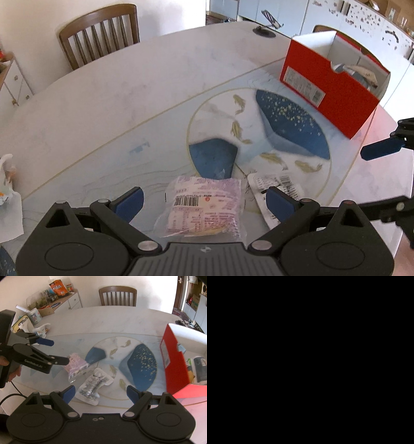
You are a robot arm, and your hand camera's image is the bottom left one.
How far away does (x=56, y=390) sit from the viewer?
27.9 cm

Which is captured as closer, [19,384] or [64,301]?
[19,384]

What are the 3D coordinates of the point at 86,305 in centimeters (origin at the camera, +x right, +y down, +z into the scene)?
(-19.3, -77.0, 102.1)

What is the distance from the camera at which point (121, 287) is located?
0.735 metres

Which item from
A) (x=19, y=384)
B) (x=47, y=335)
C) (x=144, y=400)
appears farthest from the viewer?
(x=47, y=335)

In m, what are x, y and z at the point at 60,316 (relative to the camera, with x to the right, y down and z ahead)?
(-0.265, -0.337, 0.534)

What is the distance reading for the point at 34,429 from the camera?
0.128ft

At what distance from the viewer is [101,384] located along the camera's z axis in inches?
10.66

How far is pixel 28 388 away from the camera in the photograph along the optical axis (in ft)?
0.850

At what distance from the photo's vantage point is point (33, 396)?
7.4 centimetres

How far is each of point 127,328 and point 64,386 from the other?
331 millimetres

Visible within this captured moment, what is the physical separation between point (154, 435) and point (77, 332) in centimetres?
44.1

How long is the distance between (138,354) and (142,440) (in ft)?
0.982

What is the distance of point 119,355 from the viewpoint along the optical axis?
31.7cm

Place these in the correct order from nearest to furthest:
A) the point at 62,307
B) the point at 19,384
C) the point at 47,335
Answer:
1. the point at 19,384
2. the point at 47,335
3. the point at 62,307

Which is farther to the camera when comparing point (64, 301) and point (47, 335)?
point (64, 301)

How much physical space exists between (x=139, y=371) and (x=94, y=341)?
197 millimetres

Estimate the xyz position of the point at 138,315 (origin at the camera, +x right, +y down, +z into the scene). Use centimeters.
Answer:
(19.4, -28.1, 43.4)

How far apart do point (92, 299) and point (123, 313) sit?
74.2 cm

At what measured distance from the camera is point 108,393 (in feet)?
0.851

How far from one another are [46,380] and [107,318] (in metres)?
0.388

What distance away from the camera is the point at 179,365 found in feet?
0.587

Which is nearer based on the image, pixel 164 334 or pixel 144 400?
pixel 144 400
